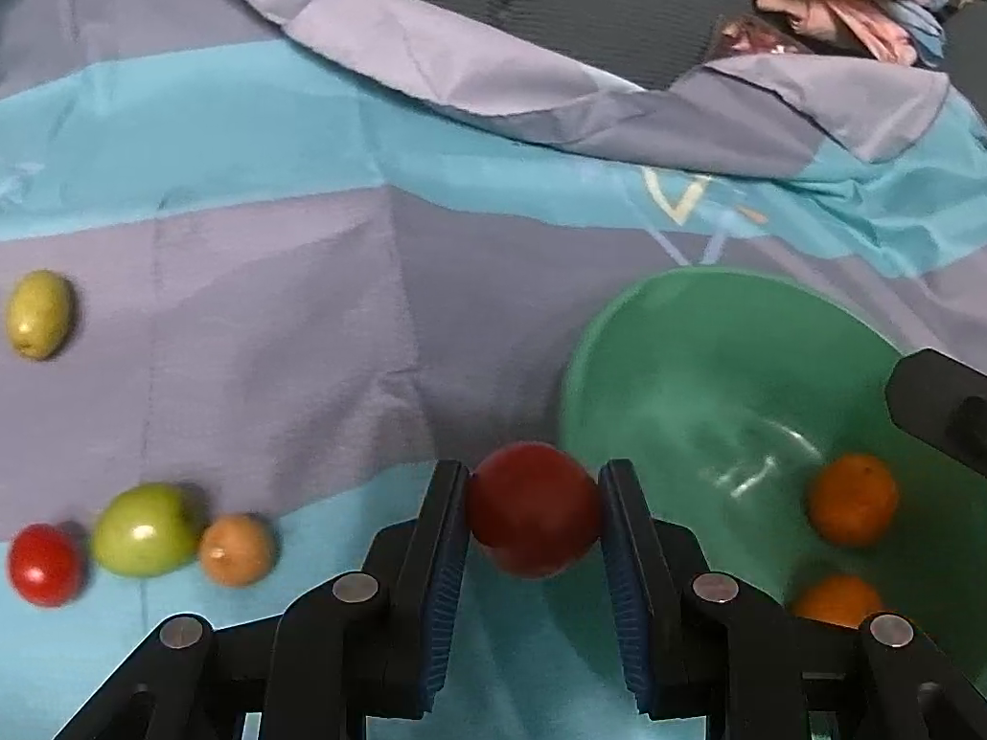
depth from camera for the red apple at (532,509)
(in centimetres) 11.0 cm
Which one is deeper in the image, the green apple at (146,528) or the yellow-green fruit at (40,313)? the yellow-green fruit
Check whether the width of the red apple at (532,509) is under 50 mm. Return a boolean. true
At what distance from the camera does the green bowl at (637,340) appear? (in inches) 9.5 in
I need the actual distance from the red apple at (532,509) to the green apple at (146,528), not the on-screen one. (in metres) 0.146 m
